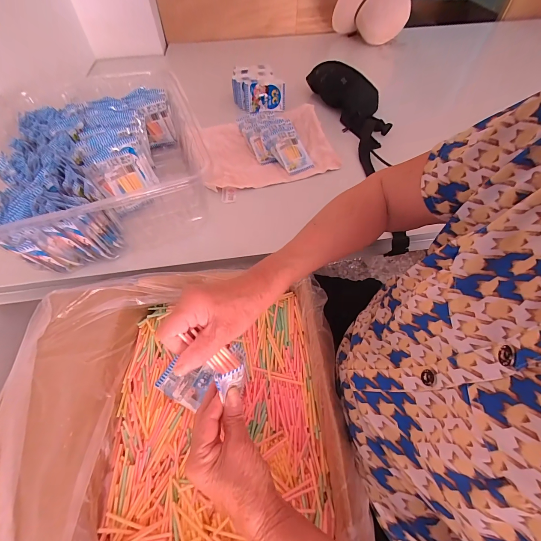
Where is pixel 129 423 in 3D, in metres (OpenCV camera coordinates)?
(-0.185, 0.199, 0.365)

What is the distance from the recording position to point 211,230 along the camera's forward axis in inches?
20.98

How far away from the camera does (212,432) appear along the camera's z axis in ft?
0.910

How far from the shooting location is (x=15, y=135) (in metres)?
0.529

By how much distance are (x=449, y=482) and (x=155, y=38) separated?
1.529 metres

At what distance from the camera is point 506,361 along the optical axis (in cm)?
19.3

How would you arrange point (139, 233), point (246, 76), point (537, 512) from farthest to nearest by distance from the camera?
point (246, 76)
point (139, 233)
point (537, 512)

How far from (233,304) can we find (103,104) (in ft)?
1.981

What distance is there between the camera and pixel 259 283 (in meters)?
0.288

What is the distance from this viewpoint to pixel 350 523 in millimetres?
272

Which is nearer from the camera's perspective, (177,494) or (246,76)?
(177,494)

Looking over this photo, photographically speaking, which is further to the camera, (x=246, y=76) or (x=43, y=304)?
(x=246, y=76)

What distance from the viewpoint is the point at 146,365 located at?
412 millimetres

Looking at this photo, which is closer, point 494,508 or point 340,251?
point 494,508

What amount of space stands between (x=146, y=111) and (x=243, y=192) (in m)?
0.281

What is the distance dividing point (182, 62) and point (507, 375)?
1.457 meters

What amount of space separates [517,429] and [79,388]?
0.421m

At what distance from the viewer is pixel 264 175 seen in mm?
607

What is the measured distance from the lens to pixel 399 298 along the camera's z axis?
1.087ft

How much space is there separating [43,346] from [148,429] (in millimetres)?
176

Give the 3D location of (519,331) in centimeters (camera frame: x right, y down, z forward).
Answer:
(17.1, 4.2, 19.2)

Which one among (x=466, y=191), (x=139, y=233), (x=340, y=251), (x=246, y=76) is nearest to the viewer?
(x=466, y=191)

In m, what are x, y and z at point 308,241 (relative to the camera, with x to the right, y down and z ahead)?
(0.045, -0.034, 0.330)
